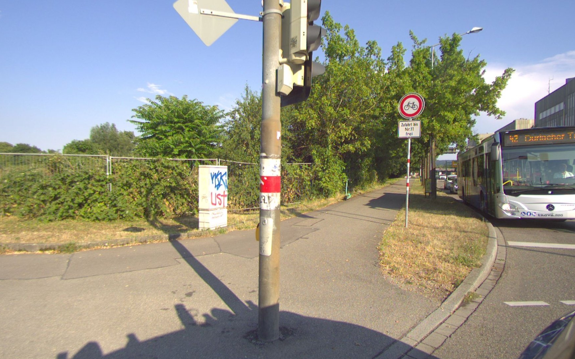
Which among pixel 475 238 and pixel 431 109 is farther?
pixel 431 109

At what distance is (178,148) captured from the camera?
455 inches

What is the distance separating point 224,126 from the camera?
48.7ft

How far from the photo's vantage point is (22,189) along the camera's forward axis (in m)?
9.71

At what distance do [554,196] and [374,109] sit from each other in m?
8.23

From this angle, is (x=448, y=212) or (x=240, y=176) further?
(x=240, y=176)

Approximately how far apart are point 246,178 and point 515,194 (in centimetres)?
896

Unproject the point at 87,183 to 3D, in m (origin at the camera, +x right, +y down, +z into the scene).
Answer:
(-6.44, 0.13, 10.35)

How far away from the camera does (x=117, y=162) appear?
1044 cm

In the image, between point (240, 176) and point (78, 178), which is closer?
point (78, 178)

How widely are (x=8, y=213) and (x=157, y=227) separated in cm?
566

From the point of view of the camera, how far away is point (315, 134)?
61.3 feet

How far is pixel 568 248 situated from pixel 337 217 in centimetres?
553

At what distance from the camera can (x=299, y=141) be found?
2215cm

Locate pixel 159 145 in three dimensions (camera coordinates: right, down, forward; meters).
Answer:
(-4.67, -1.22, 11.85)

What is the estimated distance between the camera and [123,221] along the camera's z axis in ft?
30.9

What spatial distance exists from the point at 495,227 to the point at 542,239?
1246 millimetres

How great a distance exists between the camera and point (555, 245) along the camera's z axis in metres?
7.29

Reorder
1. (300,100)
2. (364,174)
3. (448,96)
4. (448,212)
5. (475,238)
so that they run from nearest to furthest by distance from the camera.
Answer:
(300,100) → (475,238) → (448,212) → (448,96) → (364,174)

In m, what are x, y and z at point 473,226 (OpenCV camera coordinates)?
(4.83, 1.19, 8.66)

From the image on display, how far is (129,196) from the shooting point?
405 inches

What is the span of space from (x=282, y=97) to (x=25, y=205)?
10.4m

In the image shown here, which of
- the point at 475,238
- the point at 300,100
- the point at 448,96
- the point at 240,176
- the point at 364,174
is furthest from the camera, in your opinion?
the point at 364,174
